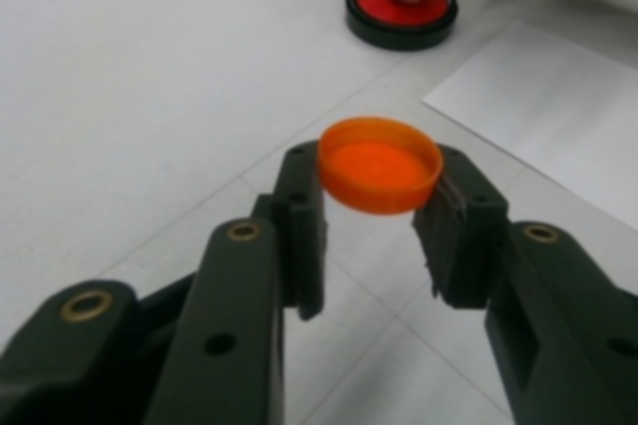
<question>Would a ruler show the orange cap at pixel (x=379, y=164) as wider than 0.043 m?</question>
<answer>no</answer>
